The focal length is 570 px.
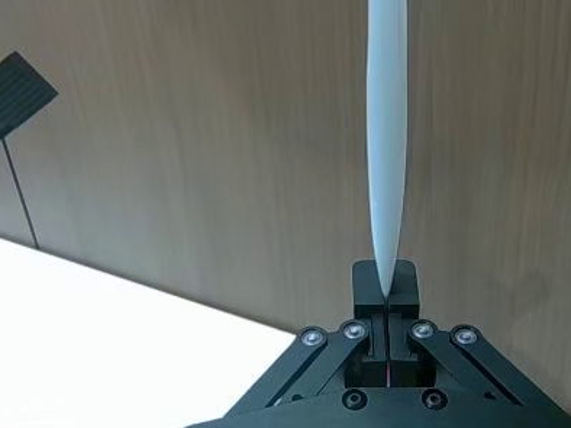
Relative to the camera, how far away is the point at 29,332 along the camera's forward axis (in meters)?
0.540

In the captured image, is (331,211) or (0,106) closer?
(0,106)

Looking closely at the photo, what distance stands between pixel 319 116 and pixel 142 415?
265 mm

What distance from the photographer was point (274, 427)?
0.373 ft

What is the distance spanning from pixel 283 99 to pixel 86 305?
0.998 ft

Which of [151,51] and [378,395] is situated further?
[151,51]

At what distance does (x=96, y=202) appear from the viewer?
0.574 metres

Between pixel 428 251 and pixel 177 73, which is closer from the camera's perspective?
pixel 428 251

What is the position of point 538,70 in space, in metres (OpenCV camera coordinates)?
(0.139, -0.079, 0.299)

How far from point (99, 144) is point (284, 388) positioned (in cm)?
43.9

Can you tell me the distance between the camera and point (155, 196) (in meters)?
0.517

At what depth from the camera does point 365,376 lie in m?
0.151

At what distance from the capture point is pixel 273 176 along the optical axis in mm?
432

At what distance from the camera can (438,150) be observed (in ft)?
1.149

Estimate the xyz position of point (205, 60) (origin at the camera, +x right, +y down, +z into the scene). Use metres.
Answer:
(-0.058, -0.112, 0.419)

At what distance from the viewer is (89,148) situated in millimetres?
541

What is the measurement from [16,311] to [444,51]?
46.4cm
